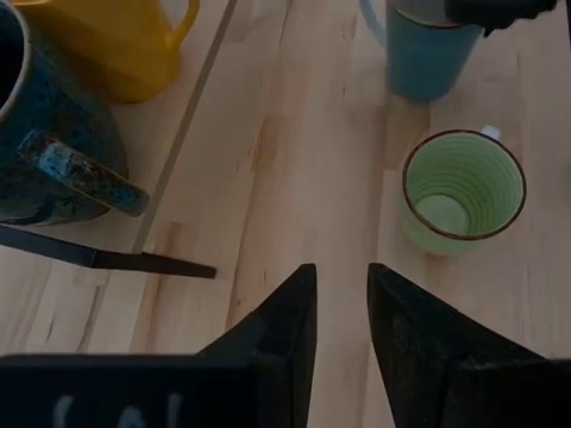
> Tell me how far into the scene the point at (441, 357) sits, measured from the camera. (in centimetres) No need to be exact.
6 cm
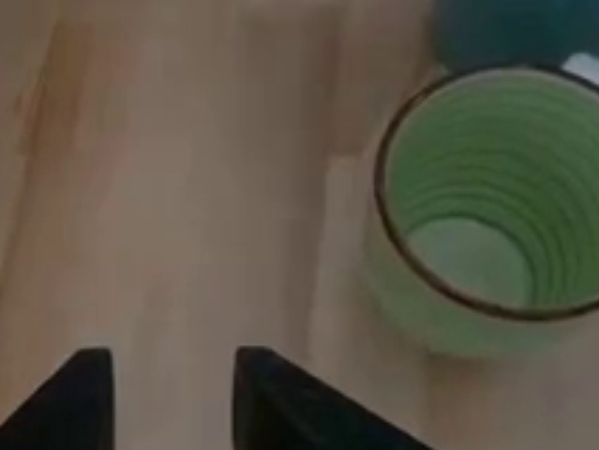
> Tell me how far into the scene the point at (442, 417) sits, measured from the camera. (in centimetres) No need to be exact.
38 cm
